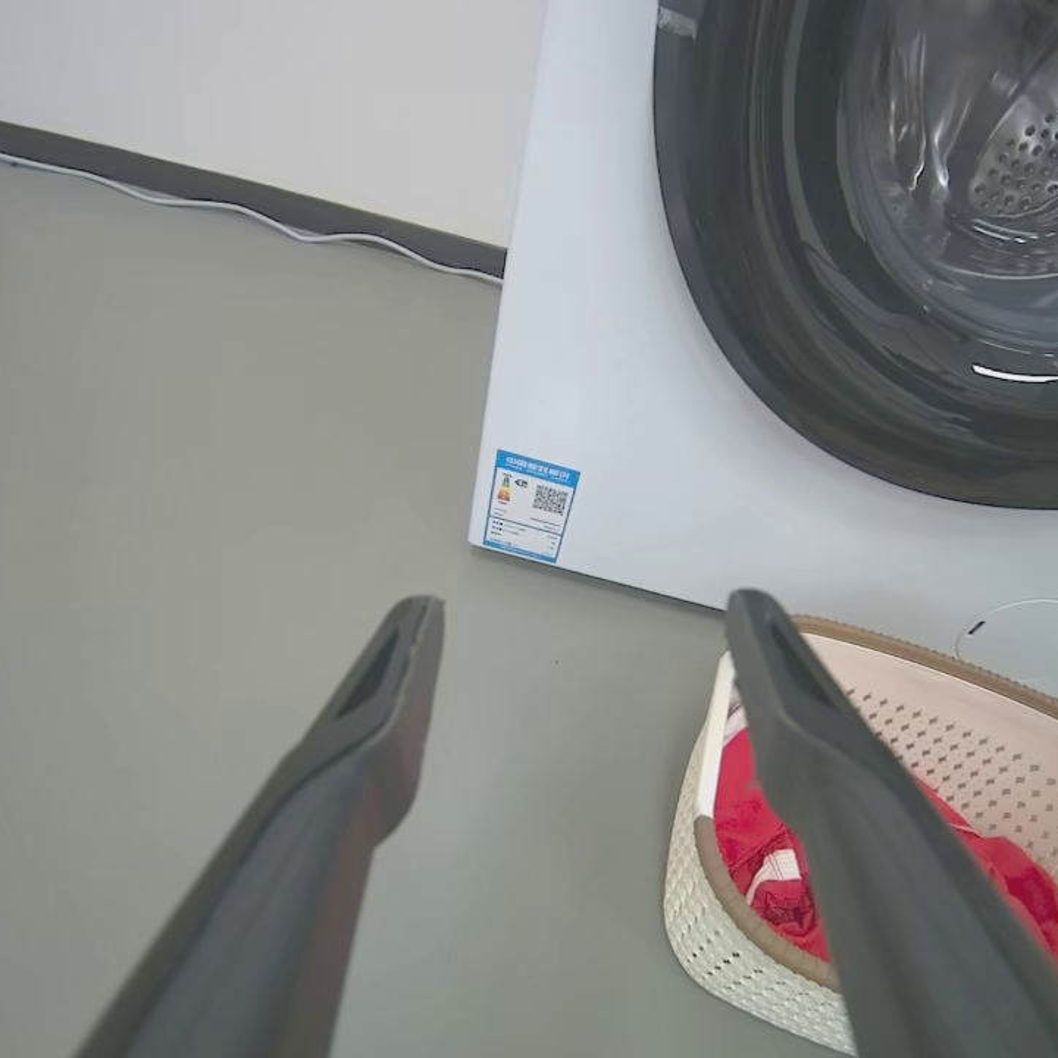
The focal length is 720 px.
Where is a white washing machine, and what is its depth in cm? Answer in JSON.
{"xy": [1013, 284], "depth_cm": 43.3}
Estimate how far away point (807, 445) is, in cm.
51.4
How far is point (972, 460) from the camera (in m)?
0.467
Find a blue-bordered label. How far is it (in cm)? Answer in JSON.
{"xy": [535, 487], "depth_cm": 58.6}
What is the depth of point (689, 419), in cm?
51.8
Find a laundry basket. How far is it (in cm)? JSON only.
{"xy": [1051, 791], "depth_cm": 47.9}
